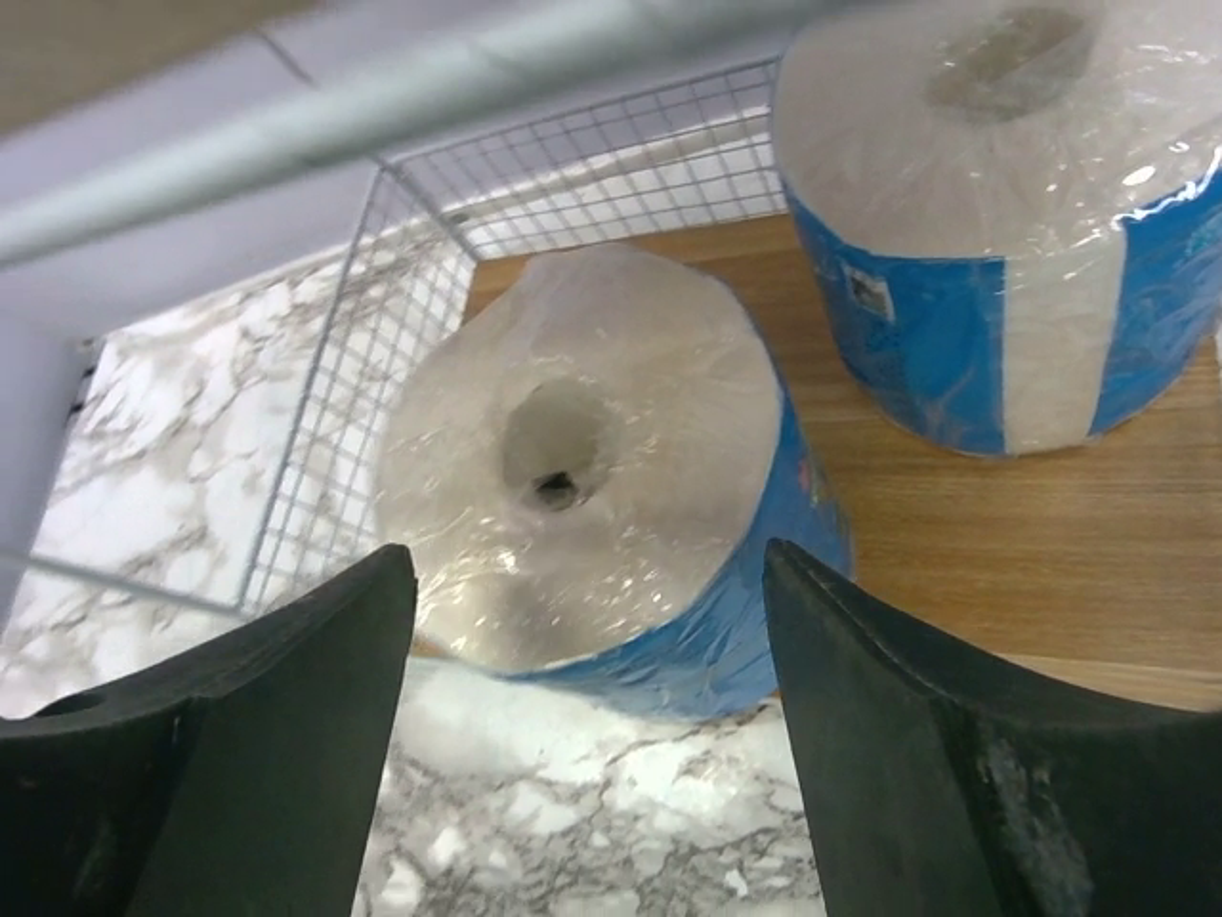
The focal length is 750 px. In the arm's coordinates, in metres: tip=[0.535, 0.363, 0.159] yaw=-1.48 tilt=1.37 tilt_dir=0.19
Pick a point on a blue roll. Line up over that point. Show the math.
Blue roll: at (999, 170)
Where the gripper would land: (613, 579)
Error right in the picture ≈ 0.092 m
Error up in the picture ≈ 0.075 m
Picture right, in the arm's axes = (cos(yaw), sin(yaw)) = (cos(-1.48), sin(-1.48)) = (0.091, -0.996)
Picture up, in the arm's axes = (-sin(yaw), cos(yaw)) = (0.996, 0.091)
Move = error right × picture right + error up × picture up = 0.092 × (0.091, -0.996) + 0.075 × (0.996, 0.091) = (0.083, -0.085) m
New position = tip + move = (0.535, 0.363) + (0.083, -0.085) = (0.618, 0.278) m
Length of the move = √(0.083² + (-0.085)²) = 0.119 m
Lined up to begin with (within 0.02 m)? 0.119 ≥ 0.02, so no
